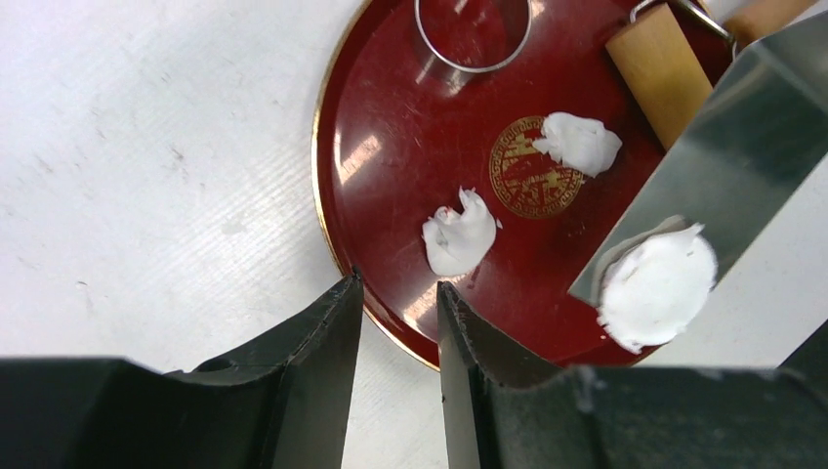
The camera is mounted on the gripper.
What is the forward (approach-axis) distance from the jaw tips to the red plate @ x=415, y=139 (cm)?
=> 14.5 centimeters
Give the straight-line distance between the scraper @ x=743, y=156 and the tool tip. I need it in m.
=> 0.166 meters
